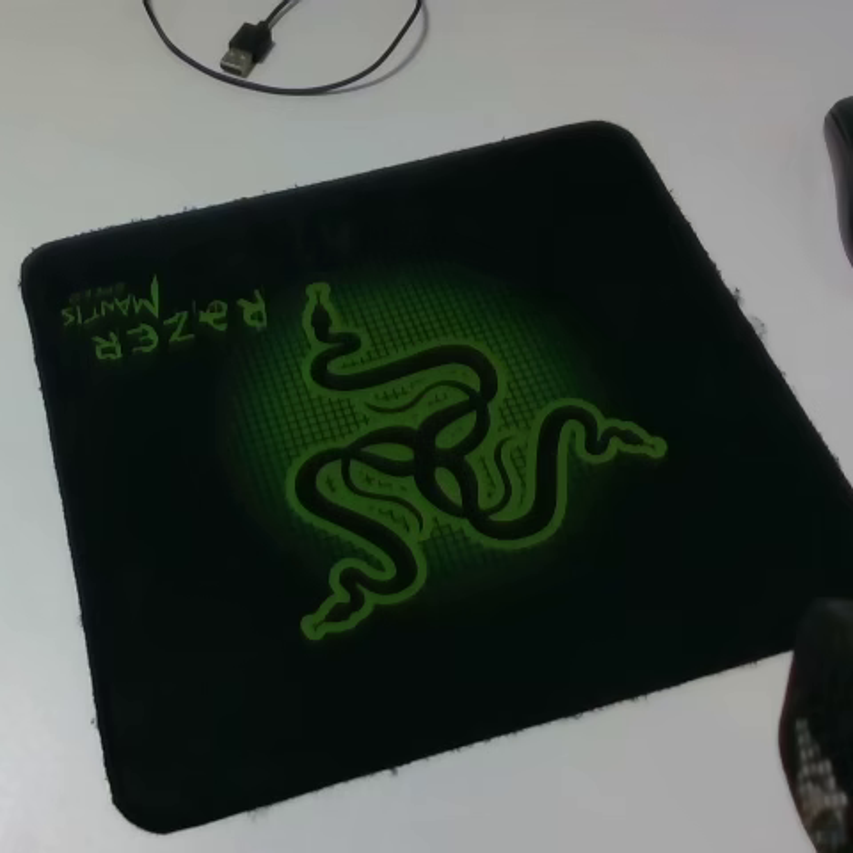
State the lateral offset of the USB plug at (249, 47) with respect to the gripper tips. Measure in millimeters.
22 left
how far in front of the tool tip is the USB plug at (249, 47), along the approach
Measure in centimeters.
44.3
